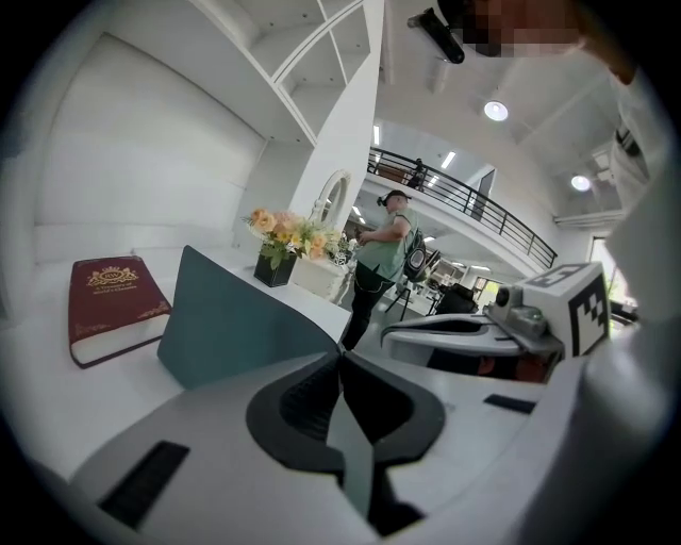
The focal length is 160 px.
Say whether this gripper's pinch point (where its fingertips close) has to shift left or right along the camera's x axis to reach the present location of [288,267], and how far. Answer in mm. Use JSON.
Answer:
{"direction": "left", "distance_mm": 170}

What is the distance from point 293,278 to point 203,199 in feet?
2.649

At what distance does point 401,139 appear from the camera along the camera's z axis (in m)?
3.882

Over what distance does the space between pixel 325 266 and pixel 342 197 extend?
93.3cm

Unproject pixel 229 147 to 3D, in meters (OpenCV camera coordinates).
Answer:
(-0.377, -0.445, 0.405)

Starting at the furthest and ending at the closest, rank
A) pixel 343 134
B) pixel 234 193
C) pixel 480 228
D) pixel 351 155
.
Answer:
pixel 480 228, pixel 351 155, pixel 343 134, pixel 234 193

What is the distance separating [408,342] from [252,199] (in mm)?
706

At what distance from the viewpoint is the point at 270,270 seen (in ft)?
1.538

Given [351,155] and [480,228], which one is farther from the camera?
[480,228]

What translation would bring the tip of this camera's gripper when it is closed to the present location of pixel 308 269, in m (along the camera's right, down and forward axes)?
(-0.225, -0.098, 1.026)

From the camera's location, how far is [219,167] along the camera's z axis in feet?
1.375

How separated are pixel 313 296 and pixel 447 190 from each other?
490.9cm

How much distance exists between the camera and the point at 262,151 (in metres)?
0.530

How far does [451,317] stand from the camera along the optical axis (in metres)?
0.131

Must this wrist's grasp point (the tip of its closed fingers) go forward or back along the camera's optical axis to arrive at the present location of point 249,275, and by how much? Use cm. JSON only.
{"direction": "forward", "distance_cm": 37.6}

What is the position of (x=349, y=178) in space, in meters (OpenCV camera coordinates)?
(0.108, -0.960, 1.438)

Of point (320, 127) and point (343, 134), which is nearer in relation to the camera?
point (320, 127)

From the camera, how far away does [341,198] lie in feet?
5.333

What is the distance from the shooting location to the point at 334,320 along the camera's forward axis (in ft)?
1.519

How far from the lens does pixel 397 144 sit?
13.139 feet

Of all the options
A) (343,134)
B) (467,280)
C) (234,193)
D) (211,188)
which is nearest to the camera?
(211,188)

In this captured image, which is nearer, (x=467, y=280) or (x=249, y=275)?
(x=249, y=275)

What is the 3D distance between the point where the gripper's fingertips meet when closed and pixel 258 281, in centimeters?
45.2

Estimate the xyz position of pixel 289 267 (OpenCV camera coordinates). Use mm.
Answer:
(-161, -28, 522)

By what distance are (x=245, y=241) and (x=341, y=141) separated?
108.9 cm

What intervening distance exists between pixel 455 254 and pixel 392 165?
11.257ft

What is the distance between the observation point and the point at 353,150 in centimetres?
134.9
